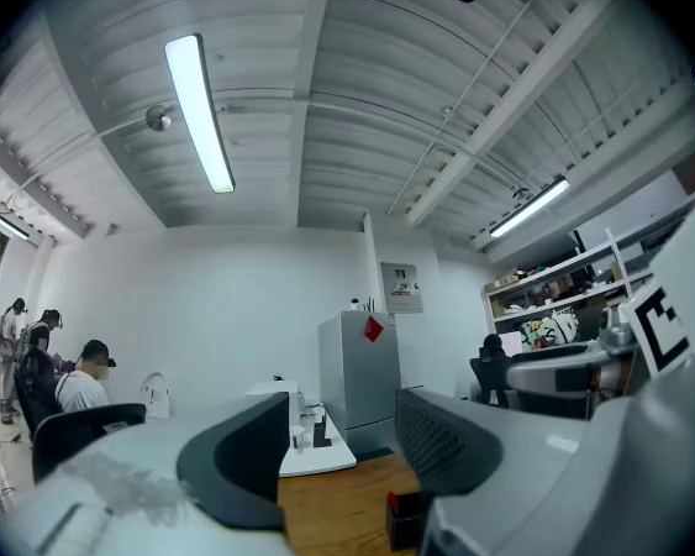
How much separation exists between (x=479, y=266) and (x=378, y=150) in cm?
250.5

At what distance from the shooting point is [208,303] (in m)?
1.559

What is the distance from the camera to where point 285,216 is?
2.152 m

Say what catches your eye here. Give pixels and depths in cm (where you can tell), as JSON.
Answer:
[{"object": "wooden table", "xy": [341, 539]}, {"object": "white table", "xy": [322, 452], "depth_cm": 61.2}, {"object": "black pen holder", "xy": [407, 526]}, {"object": "person", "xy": [85, 379]}, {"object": "grey fridge", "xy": [361, 372], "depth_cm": 117.4}]

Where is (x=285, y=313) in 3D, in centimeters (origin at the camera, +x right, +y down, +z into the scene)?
(-60.2, 34.0, 173.2)

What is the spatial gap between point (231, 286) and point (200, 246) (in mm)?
650

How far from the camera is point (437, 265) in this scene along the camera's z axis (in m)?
2.230

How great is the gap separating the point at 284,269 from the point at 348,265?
2.339 feet

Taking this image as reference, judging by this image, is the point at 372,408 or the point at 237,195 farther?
the point at 237,195

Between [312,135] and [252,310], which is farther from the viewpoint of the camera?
[252,310]

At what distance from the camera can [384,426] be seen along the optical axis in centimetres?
108.7

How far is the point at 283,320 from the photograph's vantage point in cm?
169.9

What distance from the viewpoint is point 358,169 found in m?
1.710

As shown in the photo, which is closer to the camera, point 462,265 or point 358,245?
point 358,245

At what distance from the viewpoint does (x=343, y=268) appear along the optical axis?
2.080 meters

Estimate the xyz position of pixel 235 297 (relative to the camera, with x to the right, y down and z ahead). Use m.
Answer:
(-1.112, 0.174, 1.657)

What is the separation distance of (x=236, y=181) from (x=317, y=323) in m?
1.669

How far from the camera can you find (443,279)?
2442 millimetres
